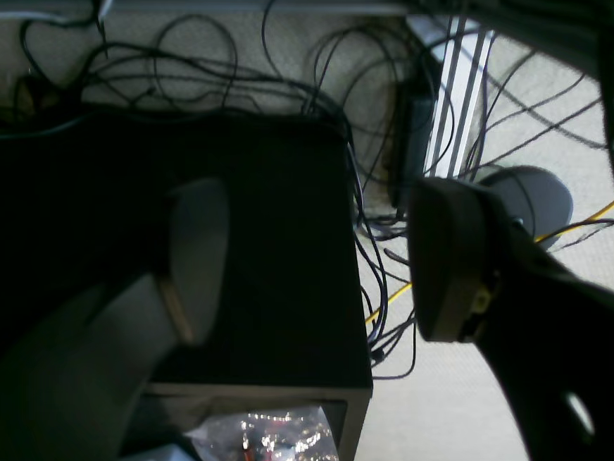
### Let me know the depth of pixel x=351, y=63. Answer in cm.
59.0 cm.

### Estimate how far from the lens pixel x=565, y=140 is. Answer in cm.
64.7 cm.

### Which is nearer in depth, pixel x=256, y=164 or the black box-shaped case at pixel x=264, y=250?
The black box-shaped case at pixel x=264, y=250.

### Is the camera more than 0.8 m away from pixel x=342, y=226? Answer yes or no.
No.

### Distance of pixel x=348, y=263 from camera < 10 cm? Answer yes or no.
No.

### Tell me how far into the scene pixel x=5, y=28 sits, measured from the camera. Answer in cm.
59.5 cm.

